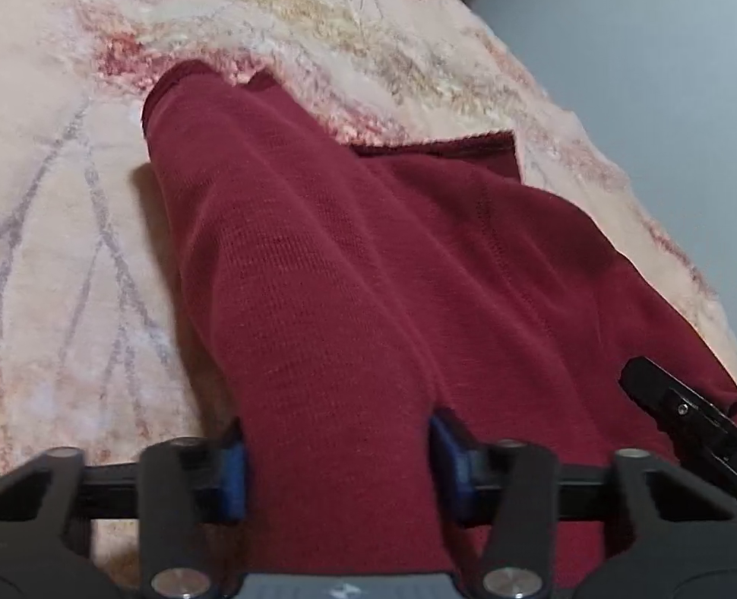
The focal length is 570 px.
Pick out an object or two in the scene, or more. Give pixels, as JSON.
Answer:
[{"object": "dark red knit garment", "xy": [341, 243]}]

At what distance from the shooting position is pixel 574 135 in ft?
2.100

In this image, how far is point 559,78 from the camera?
1.986 metres

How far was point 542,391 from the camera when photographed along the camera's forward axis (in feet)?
0.611

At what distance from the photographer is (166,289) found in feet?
0.635

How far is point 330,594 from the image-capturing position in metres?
0.062

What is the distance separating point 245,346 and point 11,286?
0.305 feet

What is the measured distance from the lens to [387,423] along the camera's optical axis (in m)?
0.115

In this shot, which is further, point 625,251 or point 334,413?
point 625,251

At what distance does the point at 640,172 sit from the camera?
1.673 meters

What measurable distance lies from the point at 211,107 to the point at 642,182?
1.783 m

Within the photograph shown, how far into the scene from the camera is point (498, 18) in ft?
7.504

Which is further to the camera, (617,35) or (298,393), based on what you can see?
(617,35)

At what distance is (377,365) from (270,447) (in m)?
0.030

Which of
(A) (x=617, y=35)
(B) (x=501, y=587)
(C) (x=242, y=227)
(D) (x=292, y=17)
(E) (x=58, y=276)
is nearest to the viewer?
(B) (x=501, y=587)

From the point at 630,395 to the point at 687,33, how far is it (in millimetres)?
1835

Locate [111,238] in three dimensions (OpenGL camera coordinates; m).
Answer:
(-0.097, 0.023, -0.196)

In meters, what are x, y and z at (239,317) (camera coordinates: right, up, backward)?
(-0.031, -0.004, -0.135)
